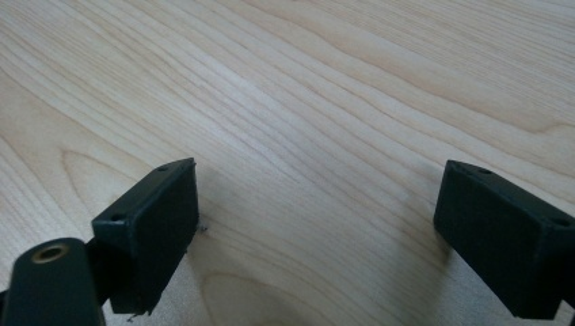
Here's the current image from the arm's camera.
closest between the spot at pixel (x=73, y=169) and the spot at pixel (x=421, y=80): The spot at pixel (x=73, y=169)
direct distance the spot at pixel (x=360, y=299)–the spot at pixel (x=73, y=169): 114 millimetres
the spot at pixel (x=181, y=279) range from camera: 95 millimetres
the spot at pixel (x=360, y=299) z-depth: 93 millimetres
